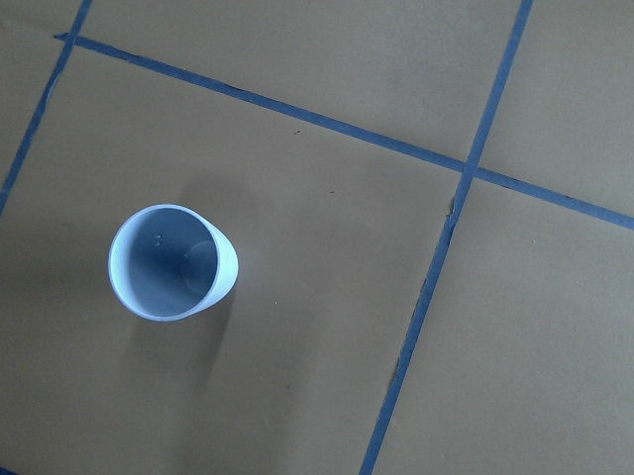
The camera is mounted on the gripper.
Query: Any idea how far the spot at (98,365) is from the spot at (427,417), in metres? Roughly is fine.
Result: 0.29 m
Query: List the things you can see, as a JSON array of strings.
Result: ["cup", "tiled surface", "blue lines"]
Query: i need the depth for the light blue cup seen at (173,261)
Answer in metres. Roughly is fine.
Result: 0.40 m
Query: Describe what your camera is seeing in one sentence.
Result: A plain, pale blue-white cup sits on a greyish-brown tiled surface divided by dark blue lines.
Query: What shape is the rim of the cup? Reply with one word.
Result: Round
